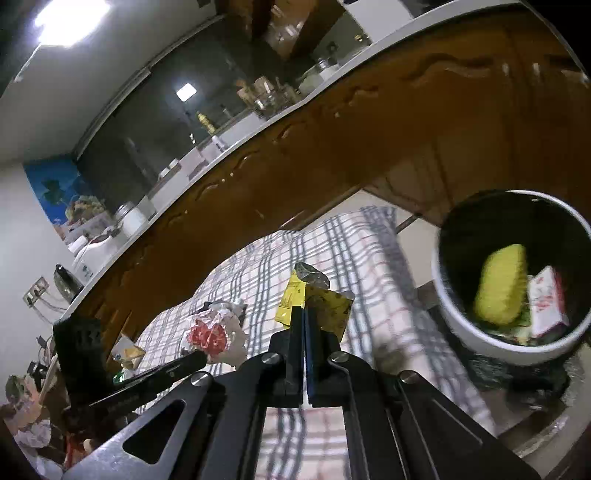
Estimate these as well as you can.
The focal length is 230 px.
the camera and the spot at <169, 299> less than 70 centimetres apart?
No.
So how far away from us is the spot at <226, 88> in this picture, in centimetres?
Approximately 161.8 centimetres.
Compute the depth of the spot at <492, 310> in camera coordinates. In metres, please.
Approximately 0.185 metres.
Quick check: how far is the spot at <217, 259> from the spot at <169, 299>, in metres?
Approximately 0.501 metres.
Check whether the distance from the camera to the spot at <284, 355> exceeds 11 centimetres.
No.
